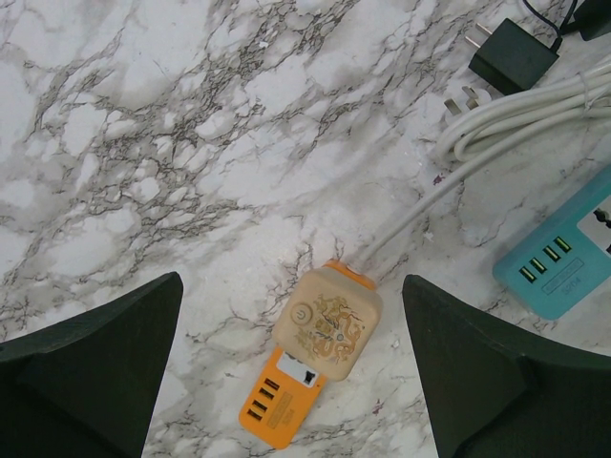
**Question:** Looking at this photo, is the beige cube adapter at (326, 324) or the surface at (265, 212) farther from where the picture was taken?
**Answer:** The surface at (265, 212).

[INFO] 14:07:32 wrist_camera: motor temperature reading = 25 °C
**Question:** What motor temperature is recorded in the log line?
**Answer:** The recorded motor temperature is 25 °C.

**Question:** The surface at (104, 260) is how far from the camera, in centimeters?
**Answer:** 37.3 cm.

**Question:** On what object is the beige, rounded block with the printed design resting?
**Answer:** The beige block is resting on the orange and white device with a row of USB ports.

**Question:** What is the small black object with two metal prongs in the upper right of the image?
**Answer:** A power adapter

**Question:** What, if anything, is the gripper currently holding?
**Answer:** Nothing

